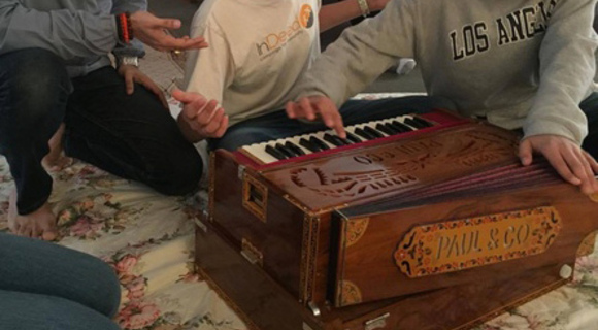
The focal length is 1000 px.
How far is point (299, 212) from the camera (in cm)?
155.6
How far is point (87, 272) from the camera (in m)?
1.609
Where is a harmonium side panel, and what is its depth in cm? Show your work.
Location: (270, 228)
Edges: (212, 156), (325, 291)
Size in the image = √((325 - 212)² + (291 - 156)²) = 176 px
True size ≈ 29.0 cm
Depth = focal length · true size / size in the image = 1000 · 29.0 / 176 = 164.8 cm
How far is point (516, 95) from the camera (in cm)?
204.1
